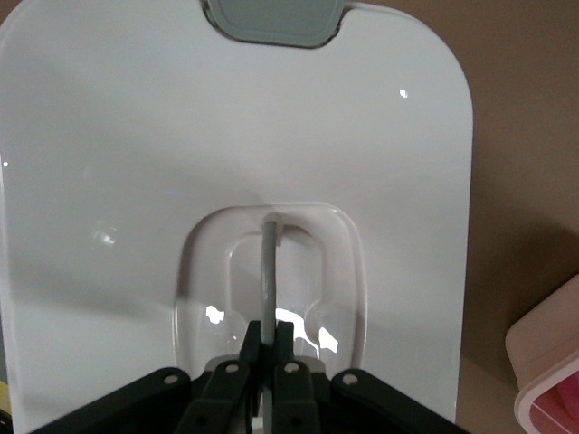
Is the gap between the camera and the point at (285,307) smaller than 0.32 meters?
Yes.

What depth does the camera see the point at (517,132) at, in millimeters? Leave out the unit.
435

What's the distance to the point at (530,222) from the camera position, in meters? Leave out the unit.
0.470

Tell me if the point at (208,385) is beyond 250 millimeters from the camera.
No.

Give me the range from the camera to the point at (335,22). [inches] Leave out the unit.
6.3

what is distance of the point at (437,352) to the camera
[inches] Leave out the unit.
7.8

